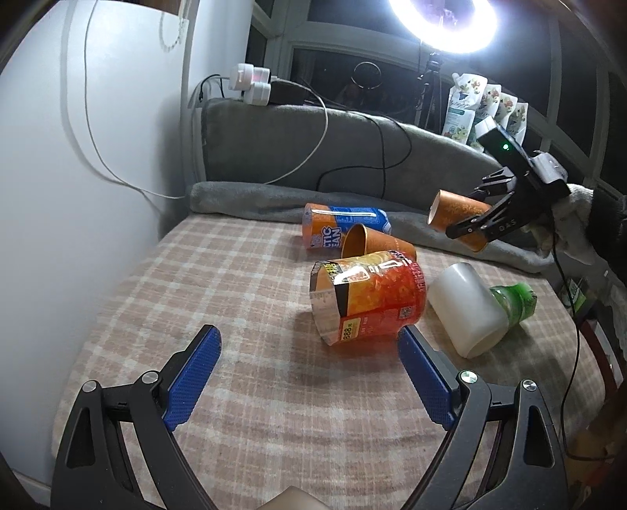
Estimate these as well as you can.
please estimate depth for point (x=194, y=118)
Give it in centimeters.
The camera is 35.9 centimeters from point (x=194, y=118).
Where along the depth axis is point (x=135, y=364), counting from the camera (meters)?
It's about 0.169 meters away.
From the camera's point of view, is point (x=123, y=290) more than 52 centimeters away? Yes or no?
no
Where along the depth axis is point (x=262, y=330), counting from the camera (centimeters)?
Close to 23.0 centimeters.
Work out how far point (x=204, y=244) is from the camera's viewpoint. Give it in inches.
Approximately 13.1 inches.
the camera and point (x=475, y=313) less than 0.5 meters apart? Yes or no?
yes
